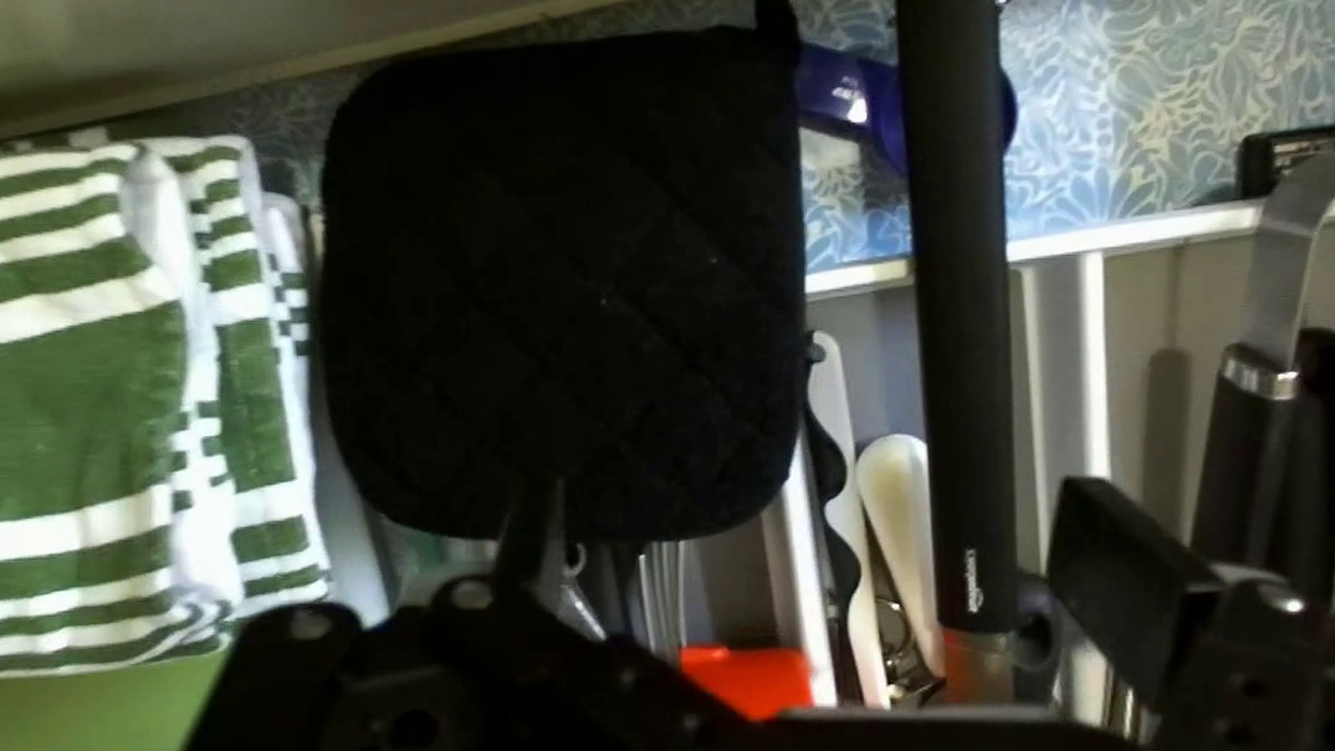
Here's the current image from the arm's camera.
[request] Which border of the frame, right or left, lies furthest from the drawer at pixel (1137, 105)?
[reply] left
[request] If this photo were flipped top-to-bottom, on which side would the long dark handle appear, left or right?
[reply] right
